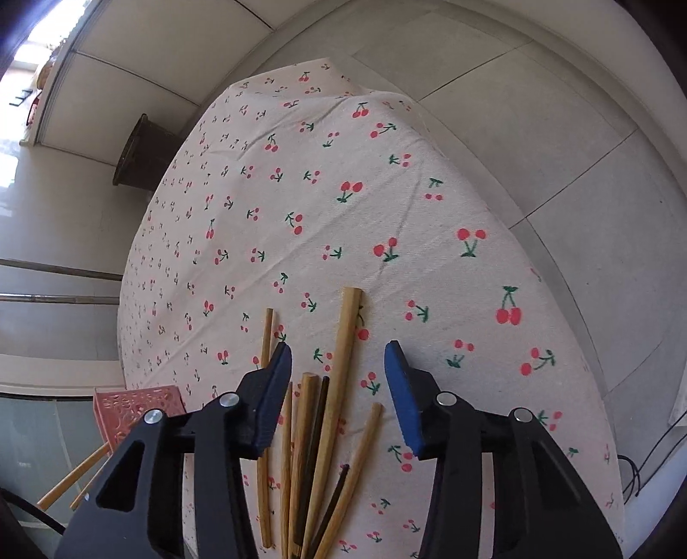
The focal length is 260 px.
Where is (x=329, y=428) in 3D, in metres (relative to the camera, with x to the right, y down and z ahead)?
(-0.005, 0.081, 0.134)

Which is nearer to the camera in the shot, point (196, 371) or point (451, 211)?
point (451, 211)

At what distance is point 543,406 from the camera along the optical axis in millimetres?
83

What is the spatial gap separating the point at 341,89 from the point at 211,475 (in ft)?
1.024

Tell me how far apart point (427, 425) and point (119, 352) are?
2.140 ft

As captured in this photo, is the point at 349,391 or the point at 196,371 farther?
the point at 196,371

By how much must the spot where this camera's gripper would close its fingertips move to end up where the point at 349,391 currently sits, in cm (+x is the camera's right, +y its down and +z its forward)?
(0.5, 2.1, 0.6)

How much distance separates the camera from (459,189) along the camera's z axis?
11.9cm

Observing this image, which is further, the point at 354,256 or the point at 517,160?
the point at 517,160

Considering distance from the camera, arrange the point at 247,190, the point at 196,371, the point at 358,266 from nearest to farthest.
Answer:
1. the point at 358,266
2. the point at 247,190
3. the point at 196,371

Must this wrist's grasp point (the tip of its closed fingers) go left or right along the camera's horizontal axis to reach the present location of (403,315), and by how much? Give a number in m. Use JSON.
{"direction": "right", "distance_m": 0.030}

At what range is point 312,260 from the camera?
0.515ft

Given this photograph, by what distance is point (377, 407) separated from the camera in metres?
0.125

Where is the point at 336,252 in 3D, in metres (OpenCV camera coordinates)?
(-0.001, -0.018, 0.149)

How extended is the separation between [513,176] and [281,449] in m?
0.443

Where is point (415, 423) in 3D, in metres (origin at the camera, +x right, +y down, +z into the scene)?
(0.023, 0.042, 0.070)

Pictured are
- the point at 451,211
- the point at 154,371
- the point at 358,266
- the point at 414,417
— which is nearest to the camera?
the point at 414,417

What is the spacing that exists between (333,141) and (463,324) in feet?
0.459

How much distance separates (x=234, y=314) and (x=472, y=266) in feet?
0.535

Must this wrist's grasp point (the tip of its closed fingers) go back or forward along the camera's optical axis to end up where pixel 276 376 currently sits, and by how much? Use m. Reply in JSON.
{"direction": "back", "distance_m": 0.033}

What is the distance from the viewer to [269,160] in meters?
0.185

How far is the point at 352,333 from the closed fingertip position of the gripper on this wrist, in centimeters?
1.5

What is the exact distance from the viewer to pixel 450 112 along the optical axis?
1.215 feet

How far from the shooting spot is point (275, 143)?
18.5 centimetres

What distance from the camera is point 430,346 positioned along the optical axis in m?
0.117

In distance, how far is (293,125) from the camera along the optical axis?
178mm

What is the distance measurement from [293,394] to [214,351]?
8.9 centimetres
